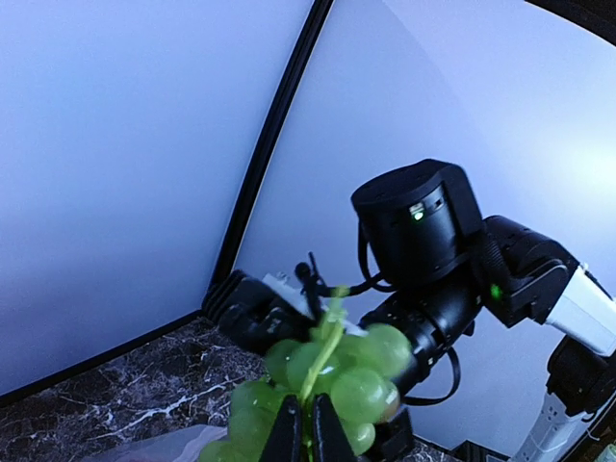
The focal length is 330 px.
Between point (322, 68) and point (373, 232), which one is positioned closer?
point (373, 232)

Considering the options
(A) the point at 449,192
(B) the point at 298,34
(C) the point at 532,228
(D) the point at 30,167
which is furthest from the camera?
(B) the point at 298,34

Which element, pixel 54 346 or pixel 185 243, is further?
pixel 185 243

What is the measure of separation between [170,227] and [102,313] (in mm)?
202

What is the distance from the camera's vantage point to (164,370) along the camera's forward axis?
21.34 inches

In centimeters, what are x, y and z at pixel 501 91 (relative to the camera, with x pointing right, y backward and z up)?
(39.3, -51.9, 27.3)

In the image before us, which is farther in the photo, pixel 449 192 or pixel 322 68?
pixel 322 68

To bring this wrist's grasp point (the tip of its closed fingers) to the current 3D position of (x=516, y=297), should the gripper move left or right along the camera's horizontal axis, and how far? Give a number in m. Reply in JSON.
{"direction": "right", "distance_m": 0.133}

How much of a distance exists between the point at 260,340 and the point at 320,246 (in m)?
0.597

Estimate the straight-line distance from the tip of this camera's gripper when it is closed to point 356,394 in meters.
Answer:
0.016

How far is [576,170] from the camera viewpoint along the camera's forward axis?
1.558ft

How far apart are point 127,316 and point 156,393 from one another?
0.525ft

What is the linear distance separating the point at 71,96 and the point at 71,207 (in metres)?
0.149

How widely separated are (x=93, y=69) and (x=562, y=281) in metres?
0.509

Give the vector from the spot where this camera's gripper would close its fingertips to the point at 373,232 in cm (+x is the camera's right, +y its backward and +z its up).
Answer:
(4.1, -9.6, 5.4)

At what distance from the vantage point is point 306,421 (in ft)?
0.269

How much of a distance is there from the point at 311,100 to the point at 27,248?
60.8 centimetres

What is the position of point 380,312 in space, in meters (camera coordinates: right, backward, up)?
(0.052, -0.204, -0.051)

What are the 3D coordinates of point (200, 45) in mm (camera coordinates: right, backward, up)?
(-155, -446, 292)

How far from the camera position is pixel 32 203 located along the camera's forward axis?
0.314 metres

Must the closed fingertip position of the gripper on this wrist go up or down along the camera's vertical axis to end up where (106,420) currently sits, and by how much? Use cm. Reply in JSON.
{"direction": "down", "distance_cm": 23.0}

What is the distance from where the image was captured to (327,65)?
0.662m

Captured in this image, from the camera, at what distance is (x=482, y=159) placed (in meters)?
0.556

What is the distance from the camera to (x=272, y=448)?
0.064 metres

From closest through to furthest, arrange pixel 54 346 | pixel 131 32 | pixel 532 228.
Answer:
pixel 131 32
pixel 54 346
pixel 532 228

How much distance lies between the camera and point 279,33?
0.594 m

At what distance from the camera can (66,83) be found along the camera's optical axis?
291 millimetres
